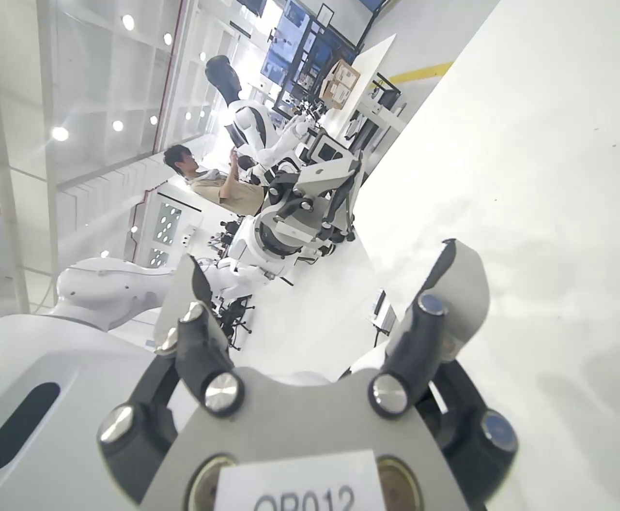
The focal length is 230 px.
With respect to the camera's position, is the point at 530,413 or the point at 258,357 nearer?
the point at 530,413

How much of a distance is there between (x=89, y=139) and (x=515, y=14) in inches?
215.25

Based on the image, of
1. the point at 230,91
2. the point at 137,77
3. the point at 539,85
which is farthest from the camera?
the point at 137,77

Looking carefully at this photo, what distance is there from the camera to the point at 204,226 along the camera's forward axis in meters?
5.33

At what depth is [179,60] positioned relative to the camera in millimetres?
4509

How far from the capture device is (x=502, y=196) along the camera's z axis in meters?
0.26

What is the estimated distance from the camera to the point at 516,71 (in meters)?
0.31

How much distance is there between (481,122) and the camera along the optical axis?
0.33 m

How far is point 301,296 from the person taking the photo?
102.52 inches

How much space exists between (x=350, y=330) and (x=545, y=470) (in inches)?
59.17

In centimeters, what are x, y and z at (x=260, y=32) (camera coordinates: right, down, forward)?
(-106.4, -416.8, 423.7)

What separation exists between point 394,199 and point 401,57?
284.4 cm

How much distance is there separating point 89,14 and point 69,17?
332 mm

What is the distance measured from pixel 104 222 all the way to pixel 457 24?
19.097 ft

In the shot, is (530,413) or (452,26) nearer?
(530,413)

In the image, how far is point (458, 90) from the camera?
1.323 ft

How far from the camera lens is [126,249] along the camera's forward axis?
198.96 inches

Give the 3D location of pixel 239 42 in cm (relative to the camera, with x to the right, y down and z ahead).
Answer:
(-152.5, -411.9, 438.3)

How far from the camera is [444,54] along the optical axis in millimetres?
1680

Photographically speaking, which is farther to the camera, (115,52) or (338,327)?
(115,52)

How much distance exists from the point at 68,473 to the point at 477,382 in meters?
0.41

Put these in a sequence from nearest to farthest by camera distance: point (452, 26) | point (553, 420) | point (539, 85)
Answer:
point (553, 420), point (539, 85), point (452, 26)

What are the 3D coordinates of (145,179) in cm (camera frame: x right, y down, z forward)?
(-366.6, -142.5, 466.2)
